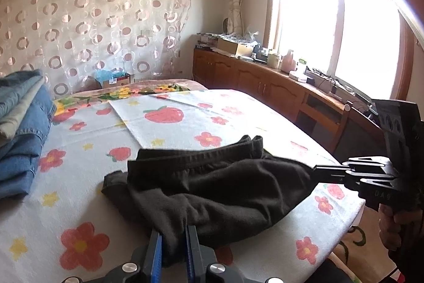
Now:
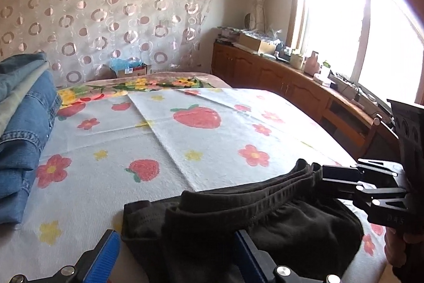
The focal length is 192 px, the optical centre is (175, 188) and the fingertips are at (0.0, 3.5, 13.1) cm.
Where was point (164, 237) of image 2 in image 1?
[128, 181]
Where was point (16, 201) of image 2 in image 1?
[25, 179]
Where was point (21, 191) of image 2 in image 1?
[29, 171]
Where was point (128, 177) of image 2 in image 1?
[108, 160]
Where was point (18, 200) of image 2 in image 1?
[27, 178]
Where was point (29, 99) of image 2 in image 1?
[34, 106]
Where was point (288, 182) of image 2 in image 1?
[226, 146]
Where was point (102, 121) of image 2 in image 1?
[88, 123]
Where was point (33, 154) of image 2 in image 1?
[39, 145]
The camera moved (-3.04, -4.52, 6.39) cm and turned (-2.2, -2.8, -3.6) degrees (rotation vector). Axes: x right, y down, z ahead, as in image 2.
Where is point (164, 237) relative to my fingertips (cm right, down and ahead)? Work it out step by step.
In image 1: (128, 181)
Lens distortion: small
Corrected for the turn = (128, 181) rotated by (2.2, 2.8, 3.6) degrees = (138, 171)
Shift in y = 171 − 237 = -66 px
Pixels from centre = 171 − 188 = -17 px
Depth = (focal length × move down − pixels from centre × move ahead) ÷ shift = (192 × (-4.52) − (-17) × 6.39) ÷ (-66) = (-867.84 − (-108.63)) ÷ (-66) = -759.21 ÷ (-66) = 11.5 cm
Right of the camera = (x − centre x) × depth ÷ focal length = (164 − 175) × 11.5 ÷ 192 = -0.7 cm
Down from the camera = (y − centre y) × depth ÷ focal length = (237 − 188) × 11.5 ÷ 192 = 2.9 cm
From the fingertips = (right, down, depth) − fingertips = (-0.7, 2.9, 11.5) − (0.0, 3.5, 13.1) = (-0.7, -0.6, -1.6) cm
Between the fingers? yes
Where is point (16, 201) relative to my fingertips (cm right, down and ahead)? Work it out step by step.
In image 1: (25, 179)
Lens distortion: too large to triangulate
Depth by eye ≈ 13.8 cm
Right of the camera ≈ -15.4 cm
Down from the camera ≈ 1.3 cm
From the fingertips = (right, down, depth) − fingertips = (-15.4, 1.3, 13.8) − (0.0, 3.5, 13.1) = (-15.4, -2.2, 0.7) cm
Between the fingers? no
